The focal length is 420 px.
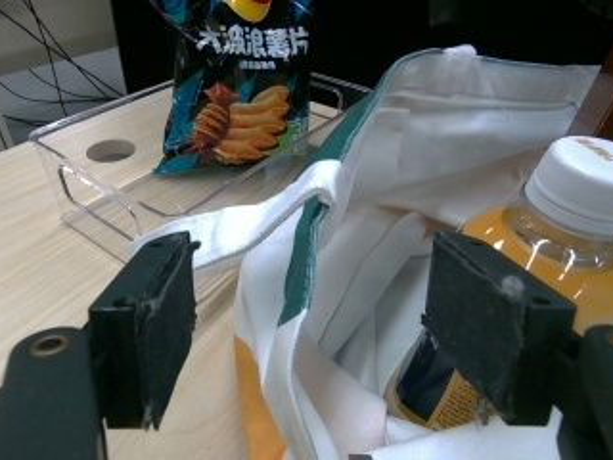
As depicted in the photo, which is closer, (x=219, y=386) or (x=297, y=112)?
(x=219, y=386)

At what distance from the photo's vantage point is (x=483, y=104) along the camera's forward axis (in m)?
0.29

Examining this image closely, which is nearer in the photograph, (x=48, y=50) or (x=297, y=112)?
(x=297, y=112)

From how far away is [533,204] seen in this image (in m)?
0.13

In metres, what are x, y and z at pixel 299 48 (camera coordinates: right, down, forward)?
(-0.006, -0.154, 0.354)

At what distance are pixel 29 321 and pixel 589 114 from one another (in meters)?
0.35

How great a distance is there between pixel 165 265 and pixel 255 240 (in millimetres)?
77

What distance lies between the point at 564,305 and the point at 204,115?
322mm

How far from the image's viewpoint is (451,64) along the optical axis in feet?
0.86

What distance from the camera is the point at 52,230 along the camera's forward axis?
321 millimetres

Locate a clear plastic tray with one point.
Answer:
(94, 192)

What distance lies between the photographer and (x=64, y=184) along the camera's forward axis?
29.0cm

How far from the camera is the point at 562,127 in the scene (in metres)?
0.30

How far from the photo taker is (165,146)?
363mm

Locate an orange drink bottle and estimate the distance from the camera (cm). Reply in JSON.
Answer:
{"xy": [564, 238], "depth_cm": 12.9}

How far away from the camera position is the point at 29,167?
38.7 centimetres

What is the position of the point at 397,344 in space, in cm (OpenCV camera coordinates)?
(5.7, 7.2, 26.7)

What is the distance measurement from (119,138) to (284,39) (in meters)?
0.22

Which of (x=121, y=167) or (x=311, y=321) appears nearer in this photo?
(x=311, y=321)

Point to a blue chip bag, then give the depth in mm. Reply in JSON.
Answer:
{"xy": [244, 87], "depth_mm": 337}
